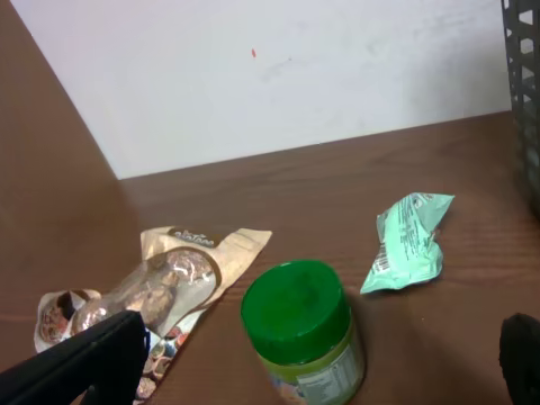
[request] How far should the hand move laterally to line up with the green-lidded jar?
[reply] 1.3 centimeters left.
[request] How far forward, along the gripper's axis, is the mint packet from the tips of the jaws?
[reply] ~17.1 centimeters.
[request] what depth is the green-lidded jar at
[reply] ~21.2 centimeters.
